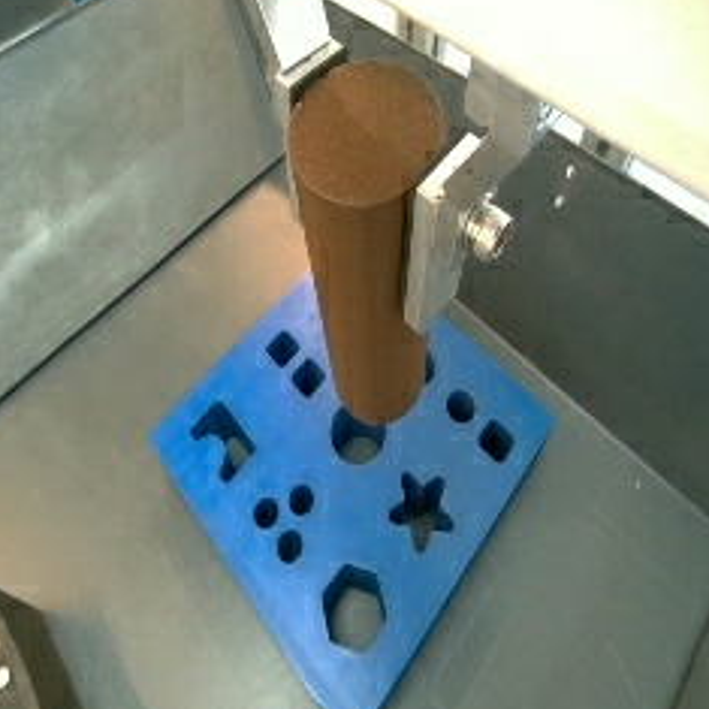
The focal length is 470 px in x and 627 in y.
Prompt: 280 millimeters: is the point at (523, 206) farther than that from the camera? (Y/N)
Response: Y

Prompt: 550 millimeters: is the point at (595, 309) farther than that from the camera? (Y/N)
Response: N

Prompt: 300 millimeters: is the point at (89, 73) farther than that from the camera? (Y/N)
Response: Y

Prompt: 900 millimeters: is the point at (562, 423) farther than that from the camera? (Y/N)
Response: N

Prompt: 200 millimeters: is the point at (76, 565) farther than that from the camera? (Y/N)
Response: Y

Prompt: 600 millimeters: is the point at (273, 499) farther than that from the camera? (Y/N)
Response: N

